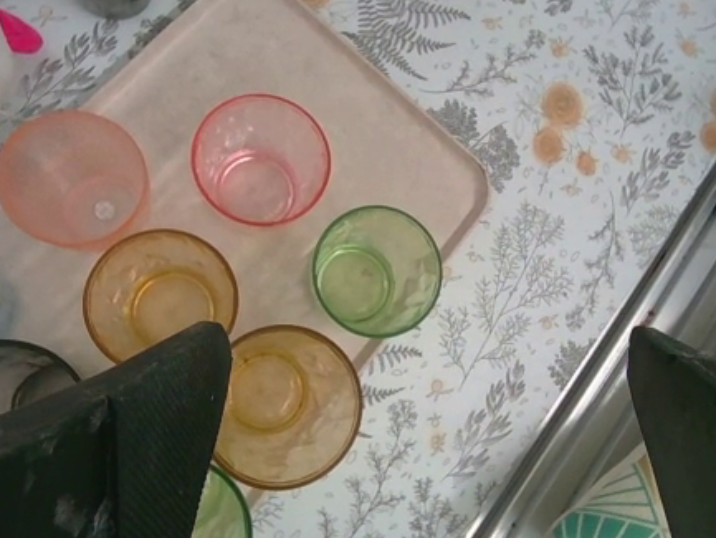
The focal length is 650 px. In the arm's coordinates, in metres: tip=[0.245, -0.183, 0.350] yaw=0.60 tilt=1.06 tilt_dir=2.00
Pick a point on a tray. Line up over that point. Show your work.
Tray: pixel (248, 38)
Spot straight below the gripper: (323, 353)
Gap right in the picture ~ -0.049 m
Gap up in the picture ~ 0.240 m
Picture right, in the arm's axes = (cos(yaw), sin(yaw)) = (cos(0.60), sin(0.60)) = (0.825, 0.565)
Picture up, in the arm's axes = (-sin(yaw), cos(yaw)) = (-0.565, 0.825)
Move = gap right * picture right + gap up * picture up = -0.049 * (0.825, 0.565) + 0.240 * (-0.565, 0.825) = (-0.176, 0.170) m
Target = tip + move = (0.245, -0.183) + (-0.176, 0.170) = (0.069, -0.013) m
Distance to move = sqrt((-0.176)**2 + 0.170**2) = 0.245 m
Lined up to begin with (within 0.02 m)? 0.245 >= 0.02, so no
